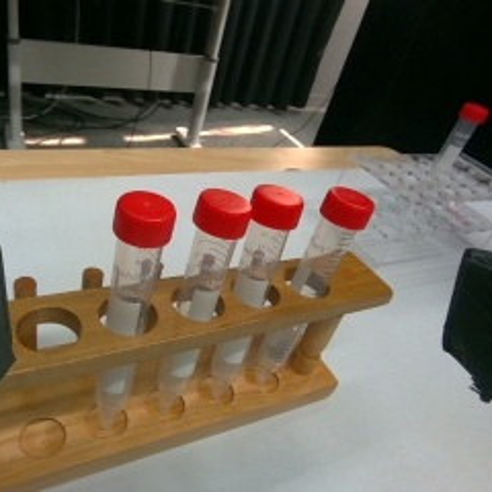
Q: Find the true width of the red cap @ (144, 222).
A: Roughly 2.0 cm
